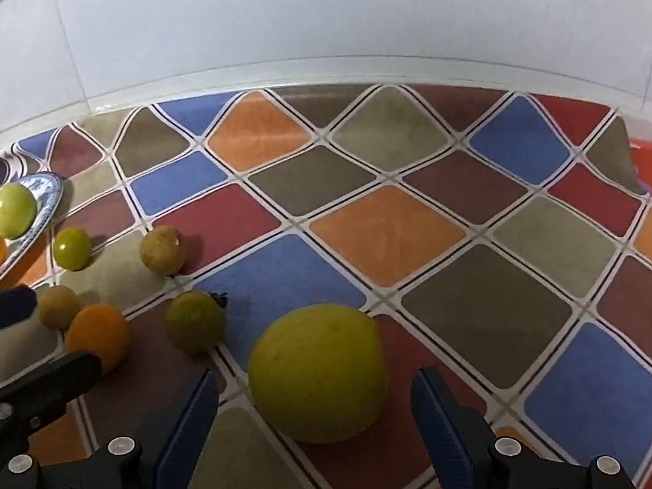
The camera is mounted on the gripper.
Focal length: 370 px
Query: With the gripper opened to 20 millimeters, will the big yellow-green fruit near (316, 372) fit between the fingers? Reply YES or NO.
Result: NO.
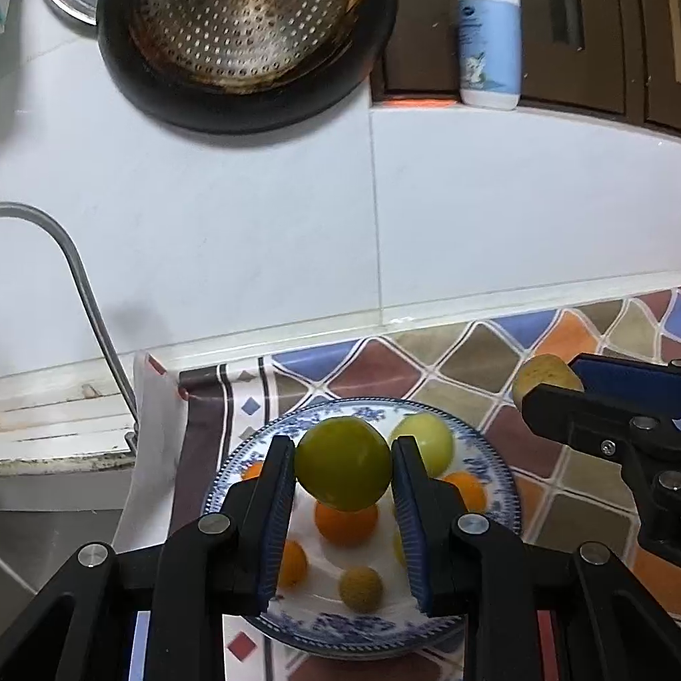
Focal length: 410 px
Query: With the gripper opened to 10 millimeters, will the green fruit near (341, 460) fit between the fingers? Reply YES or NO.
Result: NO.
